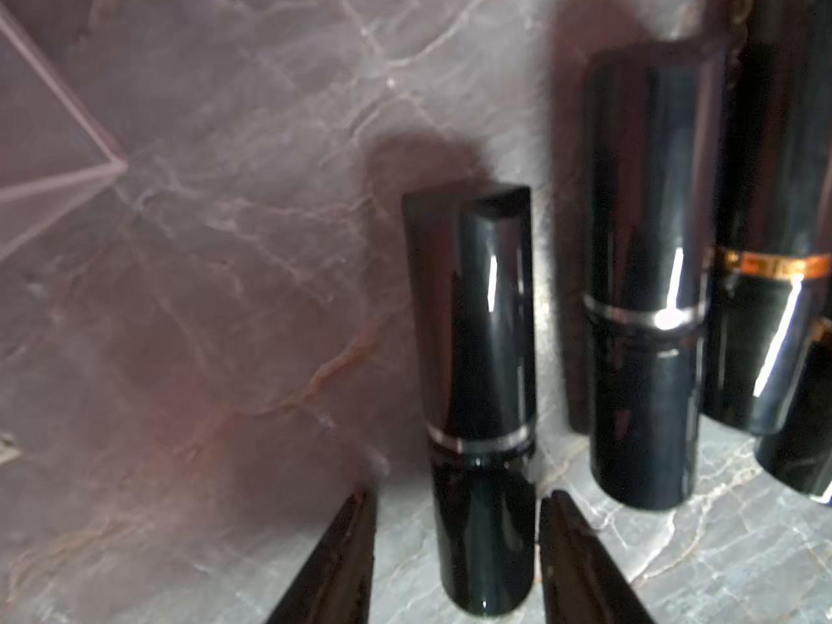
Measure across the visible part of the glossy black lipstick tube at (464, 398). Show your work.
Actual size ≈ 1.9 cm
Opposite edges: (422, 400), (535, 396)
Apparent size = √((535 - 422)² + (400 - 396)²) = 113 px
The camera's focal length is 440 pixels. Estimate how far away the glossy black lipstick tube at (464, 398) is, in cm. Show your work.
Distance = focal length × actual size / apparent size = 440 × 1.9 / 113 = 7.4 cm
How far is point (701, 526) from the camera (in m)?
0.113
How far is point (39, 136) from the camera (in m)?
0.066
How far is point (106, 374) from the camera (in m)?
0.079
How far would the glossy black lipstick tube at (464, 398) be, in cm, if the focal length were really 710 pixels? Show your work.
Distance = focal length × actual size / apparent size = 710 × 1.9 / 113 = 11.9 cm
